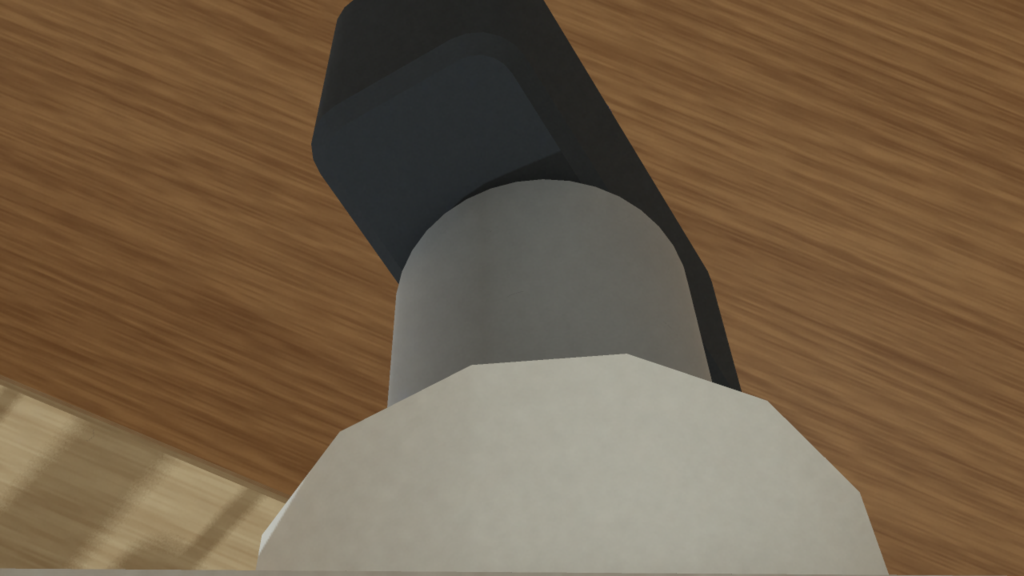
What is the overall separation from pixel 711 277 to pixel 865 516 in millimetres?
1166

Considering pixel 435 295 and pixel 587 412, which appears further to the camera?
pixel 435 295

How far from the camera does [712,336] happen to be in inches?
11.39

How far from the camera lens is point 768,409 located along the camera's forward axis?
0.183 m

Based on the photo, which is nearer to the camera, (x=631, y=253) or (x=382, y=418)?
(x=382, y=418)

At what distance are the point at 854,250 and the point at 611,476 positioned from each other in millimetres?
1216

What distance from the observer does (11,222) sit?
4.430 feet

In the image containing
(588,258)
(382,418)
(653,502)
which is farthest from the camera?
(588,258)

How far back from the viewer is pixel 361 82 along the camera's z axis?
257 mm

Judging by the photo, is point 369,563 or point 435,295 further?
point 435,295

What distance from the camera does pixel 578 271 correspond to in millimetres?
229

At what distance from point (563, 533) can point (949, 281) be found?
48.80 inches

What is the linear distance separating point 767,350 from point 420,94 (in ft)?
3.645

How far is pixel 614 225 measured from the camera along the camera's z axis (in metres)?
0.246

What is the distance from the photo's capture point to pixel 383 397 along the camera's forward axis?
1334mm

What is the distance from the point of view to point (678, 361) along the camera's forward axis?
0.721 feet

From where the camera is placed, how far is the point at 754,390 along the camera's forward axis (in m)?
1.334

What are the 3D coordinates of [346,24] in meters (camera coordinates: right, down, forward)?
(-0.029, -0.046, 0.290)

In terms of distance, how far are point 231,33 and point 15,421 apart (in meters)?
0.753

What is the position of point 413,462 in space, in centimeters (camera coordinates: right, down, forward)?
(-1.0, 1.8, 17.1)

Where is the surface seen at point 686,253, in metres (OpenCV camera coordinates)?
(0.032, -0.006, 0.311)

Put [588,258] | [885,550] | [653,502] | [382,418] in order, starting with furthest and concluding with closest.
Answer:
[885,550] > [588,258] > [382,418] > [653,502]

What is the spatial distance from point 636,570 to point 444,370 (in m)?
0.072
